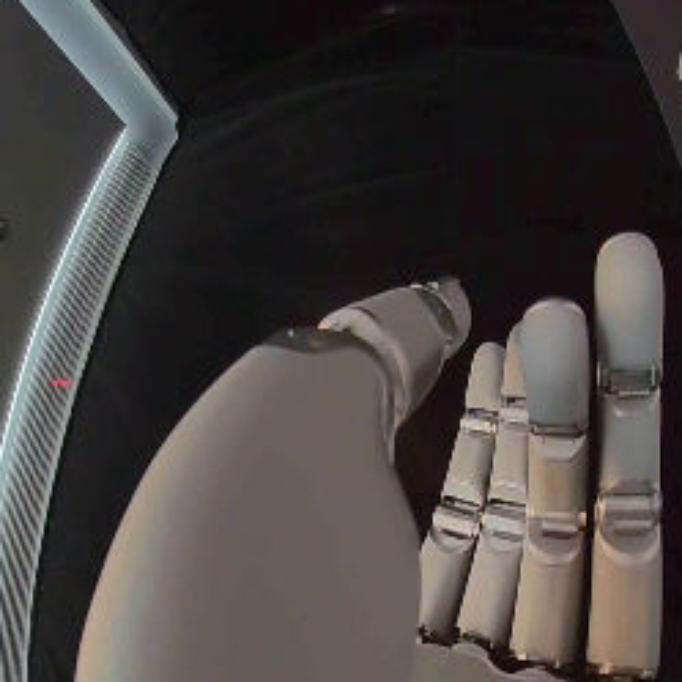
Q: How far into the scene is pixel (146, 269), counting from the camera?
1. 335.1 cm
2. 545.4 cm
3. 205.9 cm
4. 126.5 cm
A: 4. 126.5 cm
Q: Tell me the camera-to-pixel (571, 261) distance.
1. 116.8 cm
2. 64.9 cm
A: 2. 64.9 cm
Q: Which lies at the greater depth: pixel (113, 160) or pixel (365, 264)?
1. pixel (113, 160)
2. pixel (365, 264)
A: 1. pixel (113, 160)
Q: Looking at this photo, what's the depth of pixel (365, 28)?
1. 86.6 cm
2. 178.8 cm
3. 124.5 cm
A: 3. 124.5 cm
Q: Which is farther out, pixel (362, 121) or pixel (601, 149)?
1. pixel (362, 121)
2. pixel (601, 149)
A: 1. pixel (362, 121)
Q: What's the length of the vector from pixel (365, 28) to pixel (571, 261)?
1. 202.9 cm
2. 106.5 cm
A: 2. 106.5 cm
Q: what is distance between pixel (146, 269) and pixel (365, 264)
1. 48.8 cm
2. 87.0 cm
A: 2. 87.0 cm
